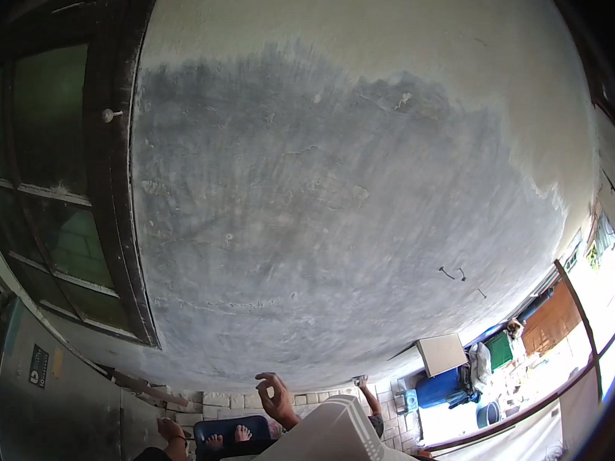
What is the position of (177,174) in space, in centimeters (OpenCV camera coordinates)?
(-20.9, -9.3, 33.4)

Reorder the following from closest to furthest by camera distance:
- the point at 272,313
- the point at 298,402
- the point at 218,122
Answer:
1. the point at 218,122
2. the point at 272,313
3. the point at 298,402

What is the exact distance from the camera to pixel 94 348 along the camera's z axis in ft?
2.75

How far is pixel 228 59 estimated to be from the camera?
0.24 m

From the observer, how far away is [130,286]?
0.51 meters

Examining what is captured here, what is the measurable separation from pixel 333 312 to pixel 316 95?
602mm

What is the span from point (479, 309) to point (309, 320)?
43.92 inches

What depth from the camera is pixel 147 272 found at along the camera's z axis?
0.47 m

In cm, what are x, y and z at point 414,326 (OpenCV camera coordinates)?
(49.8, 42.9, 93.8)

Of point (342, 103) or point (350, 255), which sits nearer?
point (342, 103)

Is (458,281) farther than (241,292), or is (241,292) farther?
(458,281)

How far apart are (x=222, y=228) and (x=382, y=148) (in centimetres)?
32.0

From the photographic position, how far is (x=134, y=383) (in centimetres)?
107.3

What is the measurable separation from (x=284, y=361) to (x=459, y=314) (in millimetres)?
924

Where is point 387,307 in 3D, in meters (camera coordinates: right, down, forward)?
(0.274, 0.257, 0.735)

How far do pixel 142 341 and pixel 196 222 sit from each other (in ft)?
2.52

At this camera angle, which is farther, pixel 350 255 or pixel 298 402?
pixel 298 402

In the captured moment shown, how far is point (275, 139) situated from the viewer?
32.8 centimetres

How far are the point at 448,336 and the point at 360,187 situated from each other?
1433 millimetres

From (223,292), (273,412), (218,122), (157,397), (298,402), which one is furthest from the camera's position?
(298,402)

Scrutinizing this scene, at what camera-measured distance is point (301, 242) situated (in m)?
0.48

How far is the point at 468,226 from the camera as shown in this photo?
0.54 meters

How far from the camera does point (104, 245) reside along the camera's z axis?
406 millimetres
